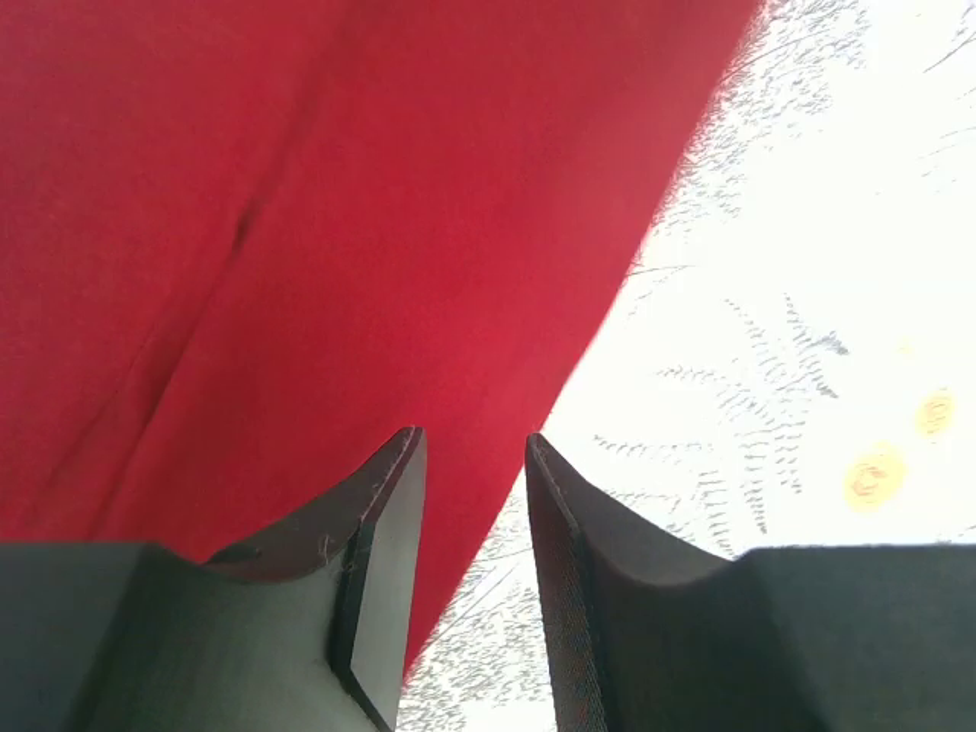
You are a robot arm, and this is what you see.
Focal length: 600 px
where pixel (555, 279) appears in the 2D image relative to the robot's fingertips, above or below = above
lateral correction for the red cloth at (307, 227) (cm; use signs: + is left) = 5.2
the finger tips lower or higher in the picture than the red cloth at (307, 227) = lower
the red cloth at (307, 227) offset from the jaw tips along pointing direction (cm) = 7.2
